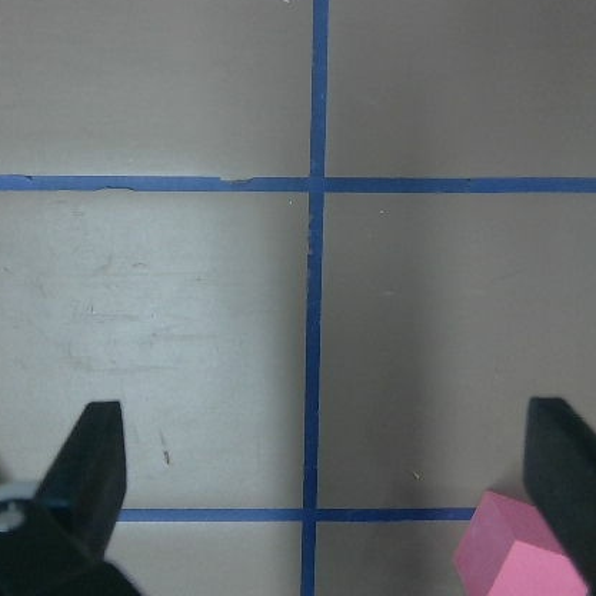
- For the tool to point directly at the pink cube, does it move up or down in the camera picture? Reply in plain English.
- As shown by the wrist cam, the gripper reaches the pink cube in aim by moving down.
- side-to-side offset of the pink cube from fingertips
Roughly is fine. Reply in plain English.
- Taken left-right from the claw, the pink cube is located 13 cm to the right.
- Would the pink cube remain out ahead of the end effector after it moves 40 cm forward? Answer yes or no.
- no
